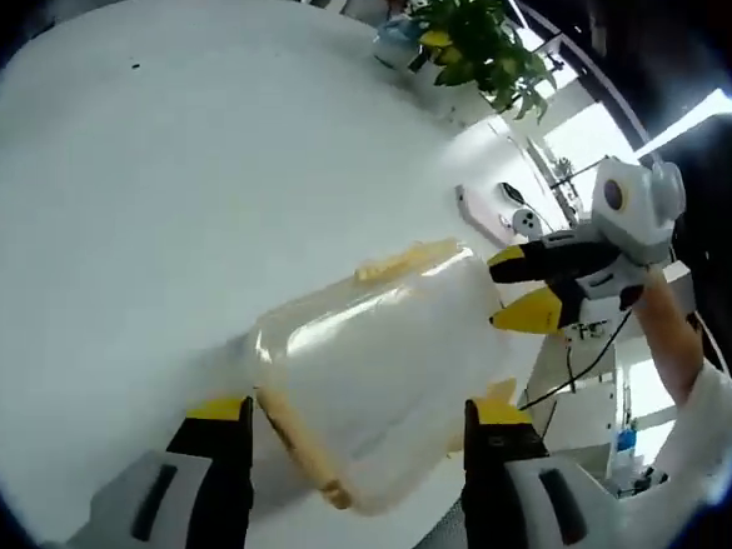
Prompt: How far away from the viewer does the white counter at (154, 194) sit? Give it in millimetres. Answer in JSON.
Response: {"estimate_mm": 141}

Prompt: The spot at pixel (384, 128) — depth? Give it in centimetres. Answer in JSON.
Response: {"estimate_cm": 34.4}

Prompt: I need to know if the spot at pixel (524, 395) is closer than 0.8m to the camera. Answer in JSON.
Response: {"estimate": false}

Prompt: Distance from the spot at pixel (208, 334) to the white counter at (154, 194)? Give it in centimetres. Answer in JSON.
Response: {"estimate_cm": 11.2}

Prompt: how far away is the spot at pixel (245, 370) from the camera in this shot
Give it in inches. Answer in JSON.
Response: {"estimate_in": 5.6}

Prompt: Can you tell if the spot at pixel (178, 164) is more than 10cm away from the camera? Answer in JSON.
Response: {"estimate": true}

